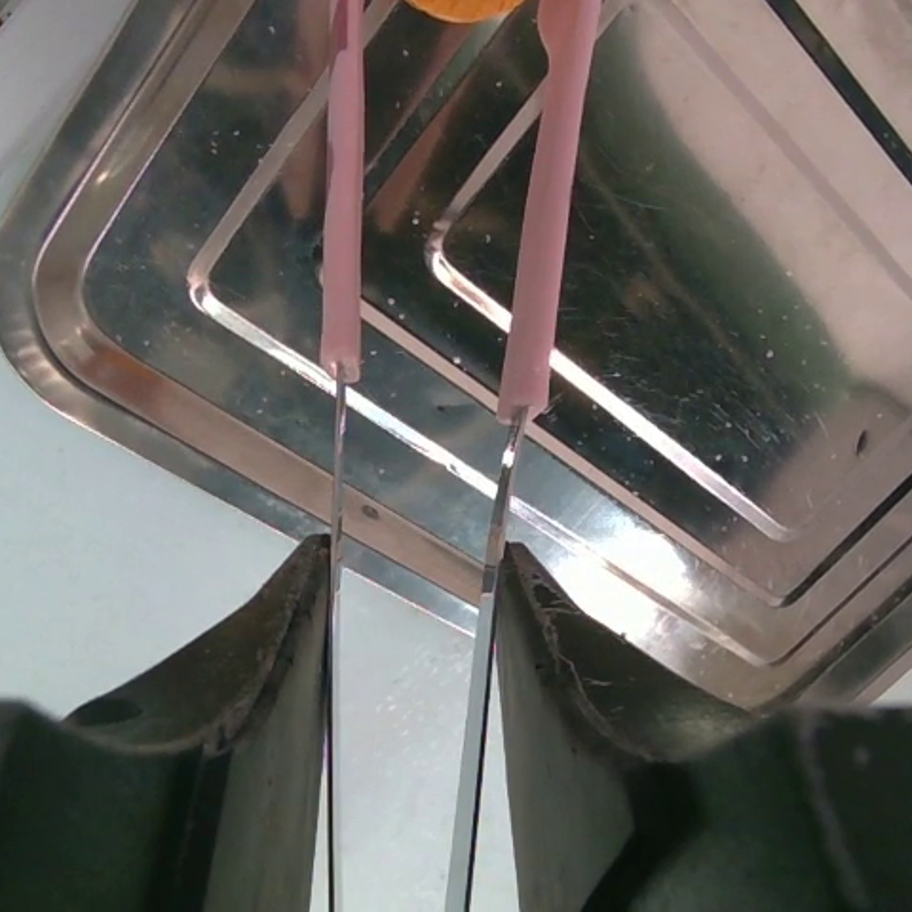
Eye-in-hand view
From the jaws, how far left or right is the grey metal tray @ 899,251?
A) right 14.6 cm
B) left 14.6 cm

A

30 cm forward along the gripper axis — would that still leave it short of the grey metal tray @ 899,251?
A) Yes
B) No

B

